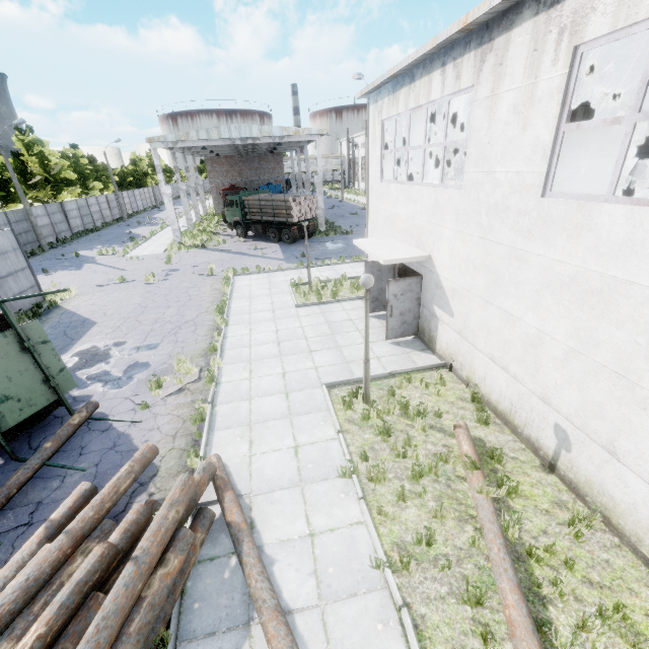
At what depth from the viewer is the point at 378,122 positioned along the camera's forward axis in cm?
1212

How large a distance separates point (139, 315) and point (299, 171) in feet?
104

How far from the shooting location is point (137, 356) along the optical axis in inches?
448

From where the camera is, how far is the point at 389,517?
5656mm

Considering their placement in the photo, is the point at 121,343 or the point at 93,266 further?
the point at 93,266

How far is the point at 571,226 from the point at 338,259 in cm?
1682

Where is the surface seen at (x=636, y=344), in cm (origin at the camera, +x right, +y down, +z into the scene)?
(436, 28, 454)

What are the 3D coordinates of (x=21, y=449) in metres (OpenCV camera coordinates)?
(-7.17, 2.97, 7.69)

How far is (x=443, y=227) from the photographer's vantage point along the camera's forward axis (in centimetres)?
886

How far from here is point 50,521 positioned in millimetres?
5281

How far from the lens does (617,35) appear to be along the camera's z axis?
4.30 meters

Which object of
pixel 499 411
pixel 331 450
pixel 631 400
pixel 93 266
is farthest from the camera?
pixel 93 266

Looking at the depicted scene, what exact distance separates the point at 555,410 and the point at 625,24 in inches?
227

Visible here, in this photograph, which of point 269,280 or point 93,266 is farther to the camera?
point 93,266

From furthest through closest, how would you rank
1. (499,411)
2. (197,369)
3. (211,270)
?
(211,270) > (197,369) > (499,411)

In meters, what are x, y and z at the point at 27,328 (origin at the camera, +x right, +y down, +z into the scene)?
(-7.19, 0.09, 7.87)

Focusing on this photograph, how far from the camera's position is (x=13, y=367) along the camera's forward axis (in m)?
7.57

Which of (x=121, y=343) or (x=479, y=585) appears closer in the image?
(x=479, y=585)

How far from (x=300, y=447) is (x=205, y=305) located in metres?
10.2

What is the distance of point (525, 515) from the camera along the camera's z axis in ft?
18.4

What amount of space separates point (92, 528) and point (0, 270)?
15.7 meters

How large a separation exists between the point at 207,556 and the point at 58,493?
12.1 feet

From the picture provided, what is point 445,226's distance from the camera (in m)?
8.76
